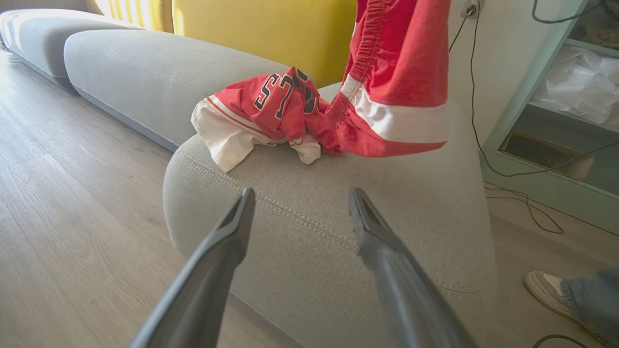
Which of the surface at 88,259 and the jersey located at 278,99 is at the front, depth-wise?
jersey located at 278,99
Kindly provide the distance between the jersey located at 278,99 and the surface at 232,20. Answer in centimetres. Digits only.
117.3
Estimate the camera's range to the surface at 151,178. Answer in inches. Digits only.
32.5
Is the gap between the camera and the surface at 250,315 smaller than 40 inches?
Yes
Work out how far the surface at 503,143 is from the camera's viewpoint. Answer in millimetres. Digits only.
1169
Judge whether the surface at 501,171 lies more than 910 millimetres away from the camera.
Yes
